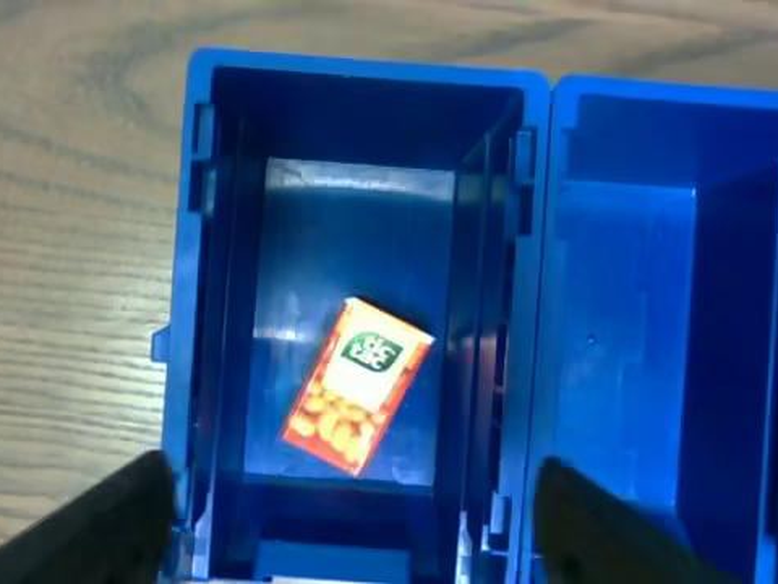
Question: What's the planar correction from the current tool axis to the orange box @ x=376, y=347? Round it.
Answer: right 1 centimeter; down 3 centimeters

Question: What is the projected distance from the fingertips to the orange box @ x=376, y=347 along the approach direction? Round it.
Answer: 9 centimeters

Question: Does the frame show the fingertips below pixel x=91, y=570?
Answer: no

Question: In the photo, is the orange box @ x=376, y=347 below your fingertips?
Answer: no

